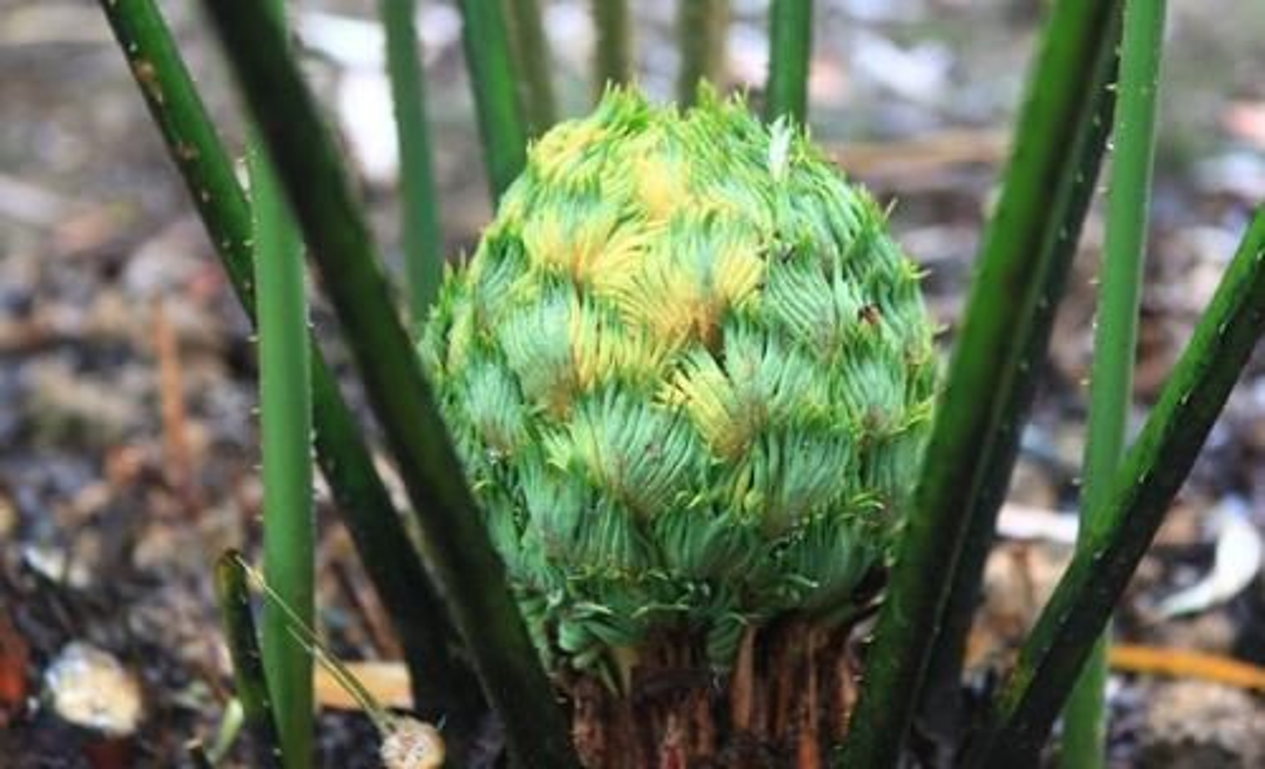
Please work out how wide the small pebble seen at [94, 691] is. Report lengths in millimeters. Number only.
36
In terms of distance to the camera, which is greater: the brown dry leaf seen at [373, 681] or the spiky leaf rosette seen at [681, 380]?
brown dry leaf
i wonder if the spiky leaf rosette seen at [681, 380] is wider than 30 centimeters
No.
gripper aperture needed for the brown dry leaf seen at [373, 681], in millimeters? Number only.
16
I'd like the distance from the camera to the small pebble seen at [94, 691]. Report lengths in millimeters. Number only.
1107
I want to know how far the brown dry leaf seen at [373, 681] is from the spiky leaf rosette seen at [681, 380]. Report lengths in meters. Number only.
0.284
